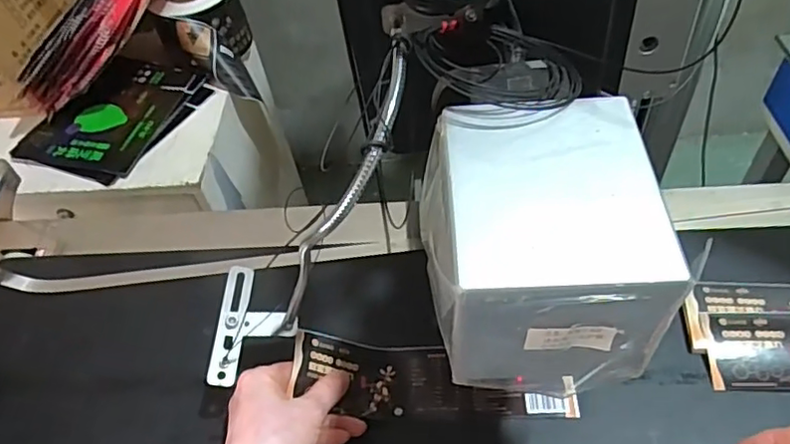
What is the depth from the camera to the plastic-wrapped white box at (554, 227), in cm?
30.6
